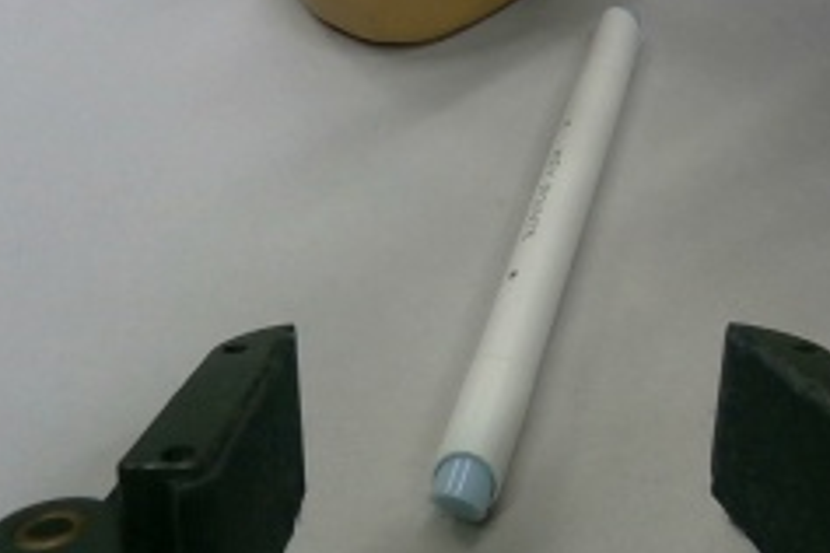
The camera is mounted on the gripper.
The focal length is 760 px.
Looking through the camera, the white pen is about 0.16 m away.
